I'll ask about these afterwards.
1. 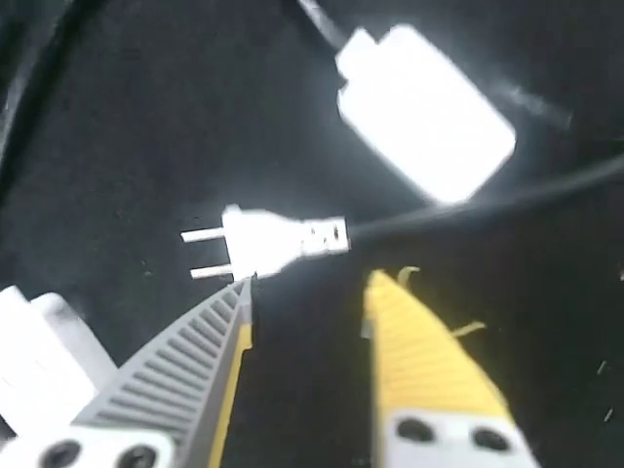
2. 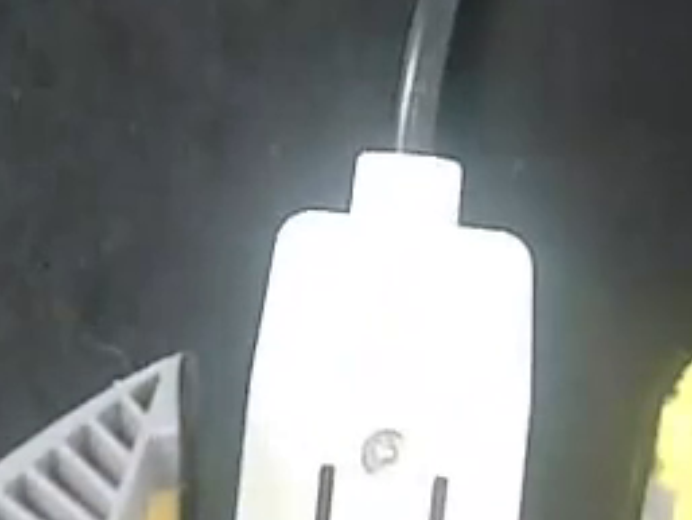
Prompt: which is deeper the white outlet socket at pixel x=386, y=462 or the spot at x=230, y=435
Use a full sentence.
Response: Of the white outlet socket at pixel x=386, y=462 and the spot at x=230, y=435, the camera is farther from the spot at x=230, y=435.

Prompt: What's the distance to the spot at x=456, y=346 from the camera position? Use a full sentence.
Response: From the viewpoint of this photo, the spot at x=456, y=346 is 124mm away.

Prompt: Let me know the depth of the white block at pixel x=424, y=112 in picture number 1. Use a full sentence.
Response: Seen from the camera, the white block at pixel x=424, y=112 in picture number 1 lies at a depth of 138mm.

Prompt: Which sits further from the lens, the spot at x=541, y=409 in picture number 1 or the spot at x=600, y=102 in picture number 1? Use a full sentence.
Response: Of the spot at x=600, y=102 in picture number 1 and the spot at x=541, y=409 in picture number 1, the one farther from the camera is the spot at x=541, y=409 in picture number 1.

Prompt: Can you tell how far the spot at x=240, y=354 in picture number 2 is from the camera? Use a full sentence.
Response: The range from the camera to the spot at x=240, y=354 in picture number 2 is 145mm.

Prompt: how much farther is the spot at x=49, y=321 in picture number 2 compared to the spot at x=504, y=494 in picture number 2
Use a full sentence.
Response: Subtracting the depth of the spot at x=504, y=494 in picture number 2 from that of the spot at x=49, y=321 in picture number 2 gives 23mm.

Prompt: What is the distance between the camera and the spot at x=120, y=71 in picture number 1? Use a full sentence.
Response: The picture puts the spot at x=120, y=71 in picture number 1 at a depth of 130mm.

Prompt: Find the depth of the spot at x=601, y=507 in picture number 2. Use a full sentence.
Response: The camera depth at the spot at x=601, y=507 in picture number 2 is 148mm.

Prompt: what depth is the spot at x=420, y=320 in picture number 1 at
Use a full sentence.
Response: The spot at x=420, y=320 in picture number 1 appears at a camera distance of 109mm.

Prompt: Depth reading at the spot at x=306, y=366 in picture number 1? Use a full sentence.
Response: The depth of the spot at x=306, y=366 in picture number 1 is 157mm.

